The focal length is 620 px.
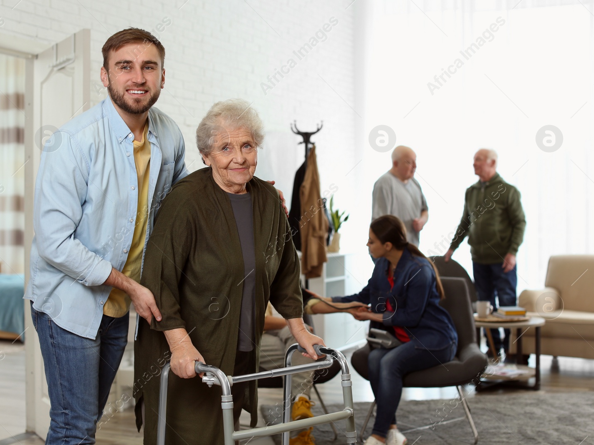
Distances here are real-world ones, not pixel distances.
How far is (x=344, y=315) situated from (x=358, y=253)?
0.70 m

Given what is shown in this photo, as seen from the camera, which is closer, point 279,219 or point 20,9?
point 279,219

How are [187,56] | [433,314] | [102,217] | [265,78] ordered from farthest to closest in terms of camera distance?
[265,78]
[187,56]
[433,314]
[102,217]

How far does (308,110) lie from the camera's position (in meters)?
6.25

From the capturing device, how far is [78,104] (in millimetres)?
2988

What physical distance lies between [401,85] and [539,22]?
148cm

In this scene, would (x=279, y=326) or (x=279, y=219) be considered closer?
(x=279, y=219)

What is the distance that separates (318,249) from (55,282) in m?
3.54

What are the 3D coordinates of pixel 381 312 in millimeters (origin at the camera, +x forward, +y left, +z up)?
(3155, -434, -461)

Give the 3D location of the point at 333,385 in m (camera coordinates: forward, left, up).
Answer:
(4.38, -0.26, -1.16)

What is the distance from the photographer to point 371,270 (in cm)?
634

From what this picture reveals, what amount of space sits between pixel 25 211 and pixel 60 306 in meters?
1.87

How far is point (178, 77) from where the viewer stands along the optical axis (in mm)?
4581

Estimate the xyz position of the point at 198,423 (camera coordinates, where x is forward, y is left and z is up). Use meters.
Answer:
(1.84, 0.29, -0.60)

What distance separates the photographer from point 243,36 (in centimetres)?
537

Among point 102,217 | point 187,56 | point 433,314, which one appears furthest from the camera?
point 187,56

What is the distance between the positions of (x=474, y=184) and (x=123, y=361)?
3.15m

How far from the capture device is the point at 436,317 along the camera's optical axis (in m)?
3.13

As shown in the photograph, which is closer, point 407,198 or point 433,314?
point 433,314

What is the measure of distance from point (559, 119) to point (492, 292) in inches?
80.1

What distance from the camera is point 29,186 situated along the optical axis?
3312 mm

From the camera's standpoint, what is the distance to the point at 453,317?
3442 millimetres

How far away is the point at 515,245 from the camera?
4970 mm
